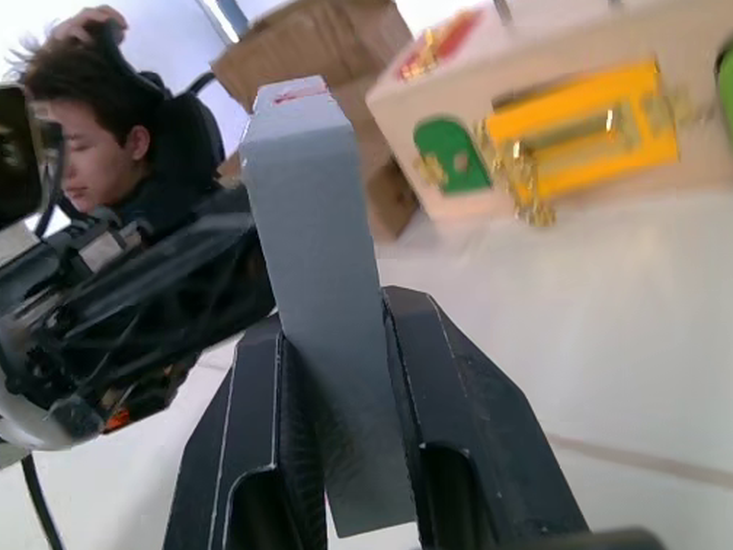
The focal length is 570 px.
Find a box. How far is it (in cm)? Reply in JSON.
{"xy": [341, 34], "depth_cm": 60.6}
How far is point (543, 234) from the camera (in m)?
0.45
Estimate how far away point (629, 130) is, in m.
0.40
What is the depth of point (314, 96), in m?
0.11
